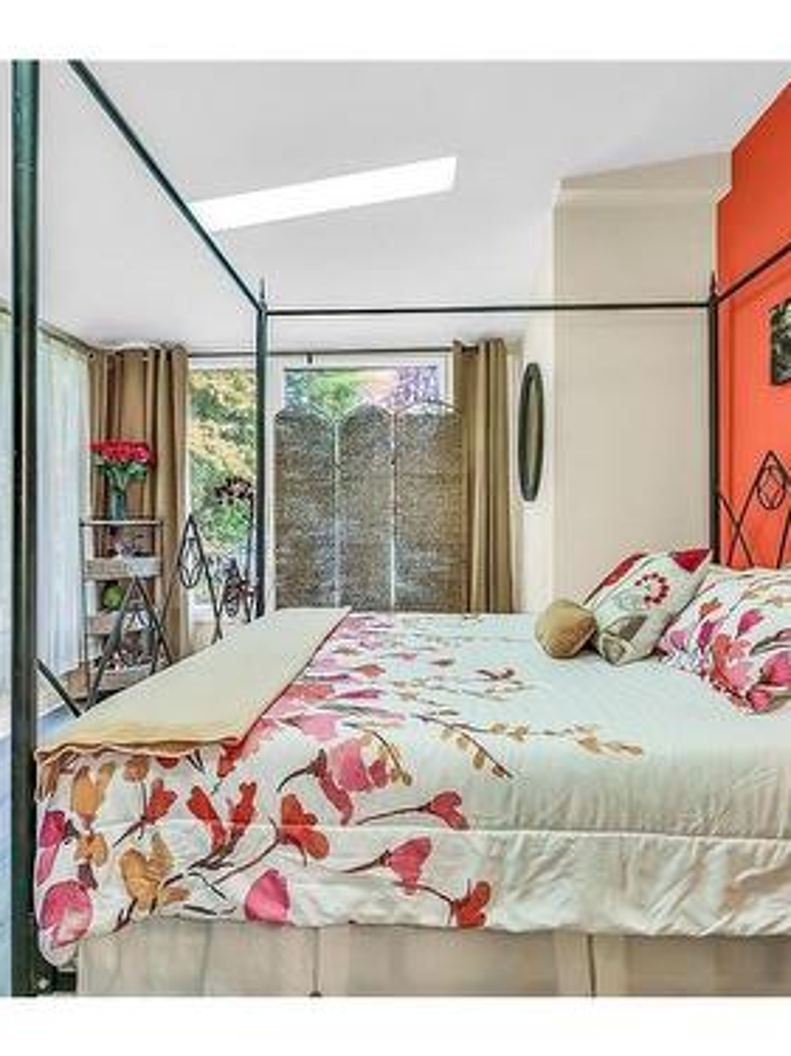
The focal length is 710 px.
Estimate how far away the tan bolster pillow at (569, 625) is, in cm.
195.0
